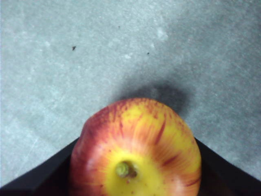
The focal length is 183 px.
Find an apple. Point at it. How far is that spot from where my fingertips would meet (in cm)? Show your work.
Where the fingertips would meet: at (135, 141), depth ≈ 12.3 cm
Apple: at (134, 150), depth ≈ 7.7 cm
Forward = object depth − fingertip depth = 7.7 − 12.3 = -4.6 cm
Right of the fingertips ≈ -0.1 cm
Down from the fingertips ≈ -0.7 cm
Distance = √(forward² + right² + down²) = √((-4.6)² + (-0.1)² + (-0.7)²) = 4.7 cm
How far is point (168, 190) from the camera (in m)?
0.07
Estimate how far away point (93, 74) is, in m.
0.14
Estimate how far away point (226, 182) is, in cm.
6.9
